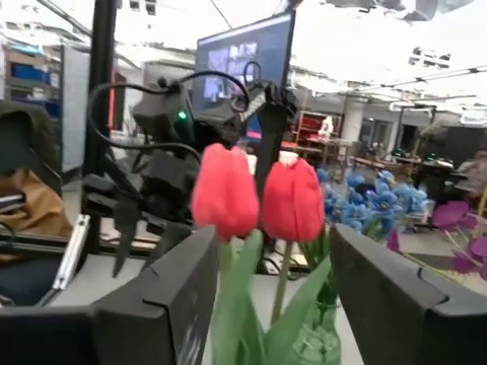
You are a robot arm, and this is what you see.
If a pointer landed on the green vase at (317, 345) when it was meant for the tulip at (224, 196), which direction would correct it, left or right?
left
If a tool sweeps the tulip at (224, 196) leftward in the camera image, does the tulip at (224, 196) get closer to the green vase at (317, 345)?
no
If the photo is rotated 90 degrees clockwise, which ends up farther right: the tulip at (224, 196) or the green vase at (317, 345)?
the tulip
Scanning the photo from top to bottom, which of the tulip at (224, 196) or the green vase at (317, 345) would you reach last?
the green vase
